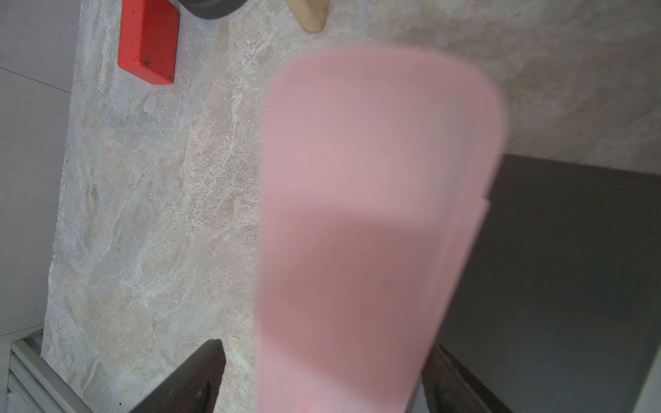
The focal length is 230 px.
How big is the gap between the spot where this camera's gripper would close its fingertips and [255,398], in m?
0.128

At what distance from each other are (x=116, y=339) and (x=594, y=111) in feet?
1.349

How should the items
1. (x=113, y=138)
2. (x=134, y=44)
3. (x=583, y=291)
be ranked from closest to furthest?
(x=583, y=291)
(x=134, y=44)
(x=113, y=138)

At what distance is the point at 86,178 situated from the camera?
26.9cm

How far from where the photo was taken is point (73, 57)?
0.287m

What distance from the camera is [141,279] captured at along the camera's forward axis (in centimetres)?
23.2

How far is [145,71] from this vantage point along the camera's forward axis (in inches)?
7.56

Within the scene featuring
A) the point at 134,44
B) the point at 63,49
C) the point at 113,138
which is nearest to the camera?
the point at 134,44

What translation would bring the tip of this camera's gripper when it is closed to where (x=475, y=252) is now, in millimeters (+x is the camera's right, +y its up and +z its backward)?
(79, 34, -24)

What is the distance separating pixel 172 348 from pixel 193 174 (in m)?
0.152

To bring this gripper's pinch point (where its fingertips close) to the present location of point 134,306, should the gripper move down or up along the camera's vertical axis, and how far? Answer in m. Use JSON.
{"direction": "down", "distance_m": 0.034}

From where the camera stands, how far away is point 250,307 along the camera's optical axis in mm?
181

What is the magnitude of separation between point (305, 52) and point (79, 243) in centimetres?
33.3

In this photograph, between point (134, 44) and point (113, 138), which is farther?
point (113, 138)

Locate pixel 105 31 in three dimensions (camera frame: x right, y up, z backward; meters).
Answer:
(-0.228, 0.185, -0.247)

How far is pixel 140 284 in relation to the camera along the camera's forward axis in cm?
23.3

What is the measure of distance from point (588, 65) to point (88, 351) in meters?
0.480

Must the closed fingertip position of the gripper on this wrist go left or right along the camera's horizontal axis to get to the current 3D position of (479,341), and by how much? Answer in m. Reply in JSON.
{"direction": "right", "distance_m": 0.081}

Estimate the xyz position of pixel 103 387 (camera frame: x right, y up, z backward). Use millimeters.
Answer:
(-249, -181, -264)

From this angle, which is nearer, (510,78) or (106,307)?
(510,78)

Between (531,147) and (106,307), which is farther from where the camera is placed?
(106,307)

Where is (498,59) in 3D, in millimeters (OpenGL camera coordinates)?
(90, 75, -117)

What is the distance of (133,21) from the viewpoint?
7.18 inches

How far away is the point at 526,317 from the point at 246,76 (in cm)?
22.2

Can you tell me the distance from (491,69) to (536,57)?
0.059 feet

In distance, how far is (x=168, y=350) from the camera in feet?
0.718

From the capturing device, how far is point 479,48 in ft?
0.393
